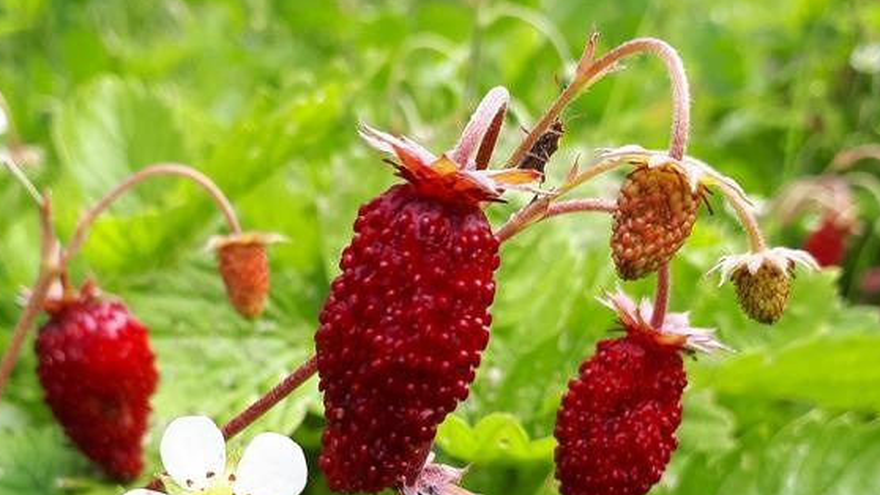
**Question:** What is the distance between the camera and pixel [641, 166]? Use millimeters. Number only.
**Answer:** 129

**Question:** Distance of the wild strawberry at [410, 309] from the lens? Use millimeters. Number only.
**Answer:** 124

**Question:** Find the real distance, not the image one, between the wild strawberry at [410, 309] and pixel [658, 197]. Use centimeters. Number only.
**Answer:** 1.9

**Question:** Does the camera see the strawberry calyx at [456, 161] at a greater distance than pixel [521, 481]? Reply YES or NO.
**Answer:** NO

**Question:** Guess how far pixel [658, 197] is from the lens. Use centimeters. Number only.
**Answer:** 12.7

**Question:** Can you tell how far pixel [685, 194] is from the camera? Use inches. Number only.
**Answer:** 5.0

